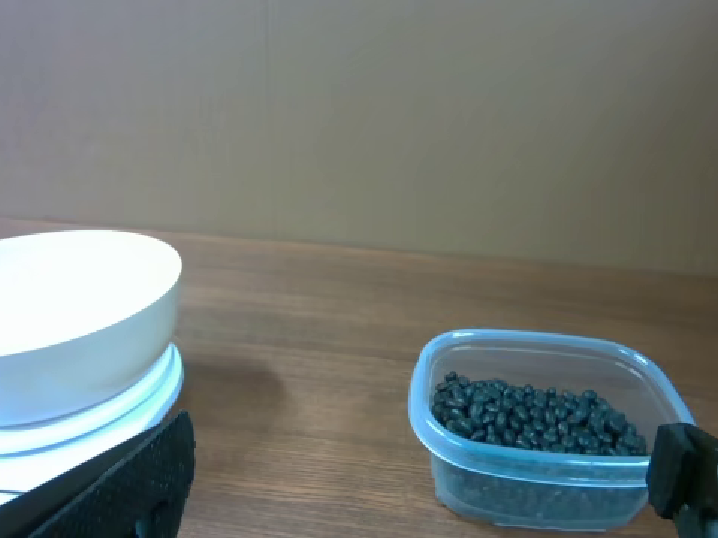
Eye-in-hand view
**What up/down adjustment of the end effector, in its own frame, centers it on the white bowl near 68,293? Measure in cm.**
Down: 9.8 centimetres.

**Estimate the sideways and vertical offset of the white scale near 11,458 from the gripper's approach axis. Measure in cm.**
Left: 23.9 centimetres, down: 14.0 centimetres.

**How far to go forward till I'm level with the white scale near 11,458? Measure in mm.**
About 130 millimetres.

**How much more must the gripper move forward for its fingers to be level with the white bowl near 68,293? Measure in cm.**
About 25.0 centimetres.

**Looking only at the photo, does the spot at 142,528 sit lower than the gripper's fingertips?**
Yes.

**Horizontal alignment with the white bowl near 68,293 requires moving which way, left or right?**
Left.

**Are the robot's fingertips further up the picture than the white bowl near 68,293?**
No.

